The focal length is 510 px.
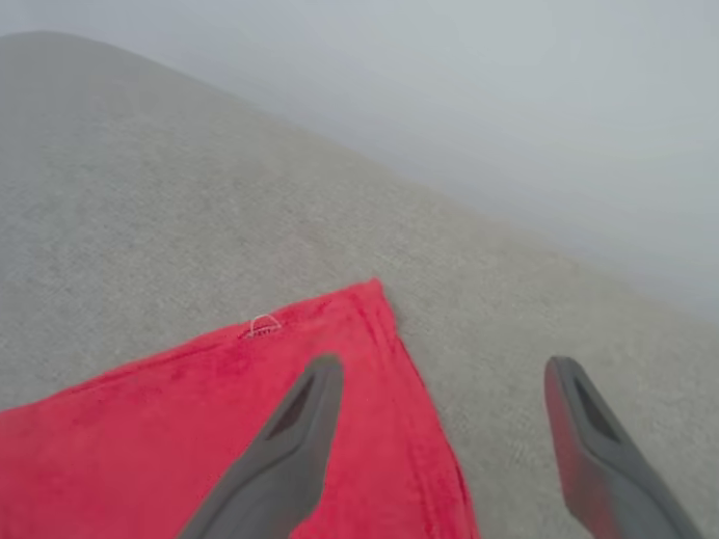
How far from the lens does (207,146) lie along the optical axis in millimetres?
394

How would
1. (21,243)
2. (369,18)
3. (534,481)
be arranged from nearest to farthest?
1. (534,481)
2. (21,243)
3. (369,18)

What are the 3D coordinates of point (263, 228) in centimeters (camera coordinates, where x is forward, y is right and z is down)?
(33.7, -5.9, -2.5)

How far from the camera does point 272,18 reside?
552mm

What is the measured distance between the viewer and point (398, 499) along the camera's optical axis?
0.228m

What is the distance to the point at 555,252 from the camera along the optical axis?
32.8 centimetres

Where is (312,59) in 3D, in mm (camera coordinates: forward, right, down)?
(555, -48, -221)

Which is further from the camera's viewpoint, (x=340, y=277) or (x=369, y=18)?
(x=369, y=18)

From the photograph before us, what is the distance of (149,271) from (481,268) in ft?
0.651

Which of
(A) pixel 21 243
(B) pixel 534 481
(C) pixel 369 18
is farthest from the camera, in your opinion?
(C) pixel 369 18

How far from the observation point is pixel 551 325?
28.8cm

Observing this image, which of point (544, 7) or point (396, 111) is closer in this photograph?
point (544, 7)

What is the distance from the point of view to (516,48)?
392 mm

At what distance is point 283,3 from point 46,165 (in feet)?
0.911

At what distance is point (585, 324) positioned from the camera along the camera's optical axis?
28.9cm

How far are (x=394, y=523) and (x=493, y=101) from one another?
354 millimetres

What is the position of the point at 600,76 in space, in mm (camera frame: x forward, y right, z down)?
(362, 179, -145)

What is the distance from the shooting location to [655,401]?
0.255 m

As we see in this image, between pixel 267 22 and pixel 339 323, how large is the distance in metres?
0.409

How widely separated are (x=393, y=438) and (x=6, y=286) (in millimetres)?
242

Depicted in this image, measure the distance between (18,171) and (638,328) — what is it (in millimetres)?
427

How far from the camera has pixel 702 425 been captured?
0.246 meters

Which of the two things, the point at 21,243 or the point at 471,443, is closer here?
the point at 471,443
